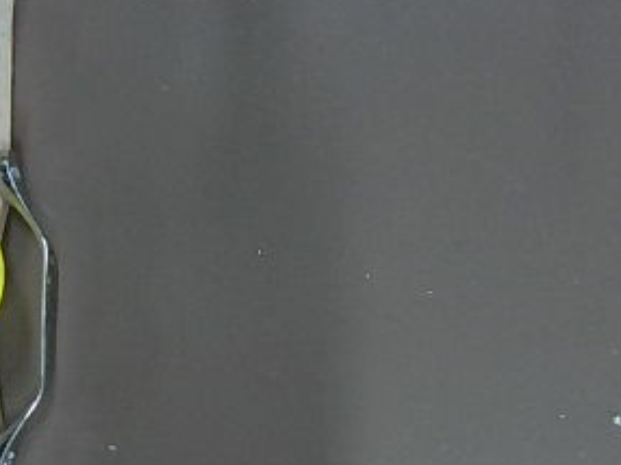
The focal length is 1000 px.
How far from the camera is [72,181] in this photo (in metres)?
0.367

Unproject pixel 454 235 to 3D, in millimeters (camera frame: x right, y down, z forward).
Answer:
(50, 1, 349)

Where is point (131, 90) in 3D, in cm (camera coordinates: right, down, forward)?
(-6.4, -5.1, 36.7)

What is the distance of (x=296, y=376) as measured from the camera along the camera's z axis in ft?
1.154

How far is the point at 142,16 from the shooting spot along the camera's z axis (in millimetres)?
368

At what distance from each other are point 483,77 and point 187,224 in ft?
0.377

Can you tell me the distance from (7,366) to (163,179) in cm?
8.9

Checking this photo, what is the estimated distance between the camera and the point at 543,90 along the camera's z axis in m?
0.349

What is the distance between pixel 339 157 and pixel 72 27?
10.9 cm

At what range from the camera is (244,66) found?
0.362 meters

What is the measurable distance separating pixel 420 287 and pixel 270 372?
61 millimetres

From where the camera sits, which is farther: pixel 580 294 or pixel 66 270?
pixel 66 270

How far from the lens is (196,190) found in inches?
14.22

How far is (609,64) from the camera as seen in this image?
34.7 cm

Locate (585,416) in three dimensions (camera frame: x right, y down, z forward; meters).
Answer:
(0.094, 0.062, 0.339)

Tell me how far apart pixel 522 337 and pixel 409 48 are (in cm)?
10.7

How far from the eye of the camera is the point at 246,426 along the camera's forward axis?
0.353 metres

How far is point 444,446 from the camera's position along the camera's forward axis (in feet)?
1.128

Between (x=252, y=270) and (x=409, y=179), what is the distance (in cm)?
6.3

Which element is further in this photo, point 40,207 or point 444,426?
point 40,207
